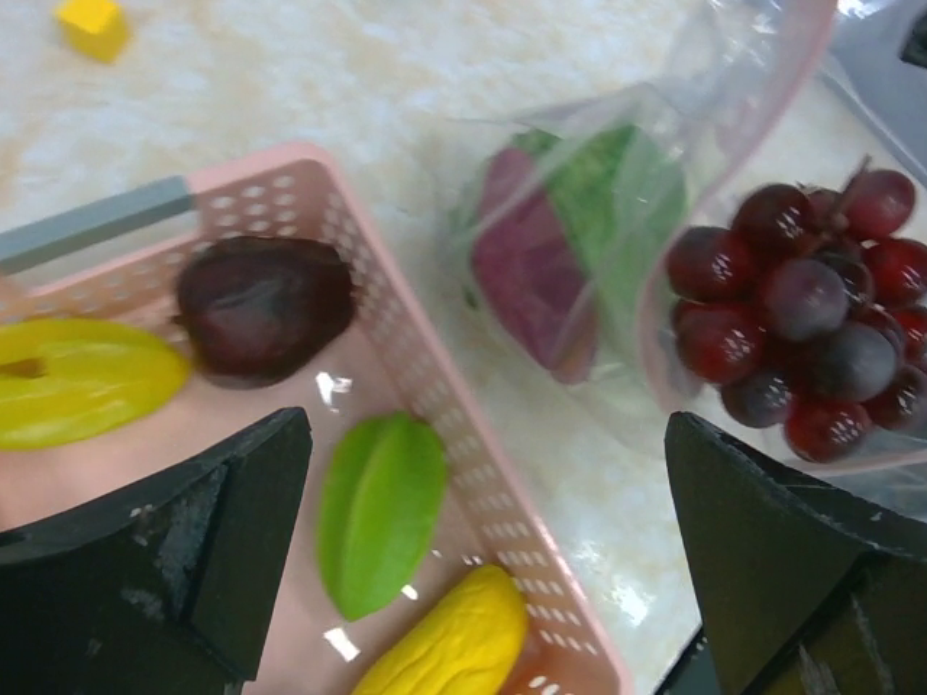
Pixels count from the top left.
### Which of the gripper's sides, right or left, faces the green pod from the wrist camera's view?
Left

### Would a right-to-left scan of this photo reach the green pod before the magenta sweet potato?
No

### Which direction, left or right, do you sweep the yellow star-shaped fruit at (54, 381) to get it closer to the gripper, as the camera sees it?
Right

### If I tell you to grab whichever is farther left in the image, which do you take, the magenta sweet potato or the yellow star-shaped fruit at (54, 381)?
The yellow star-shaped fruit

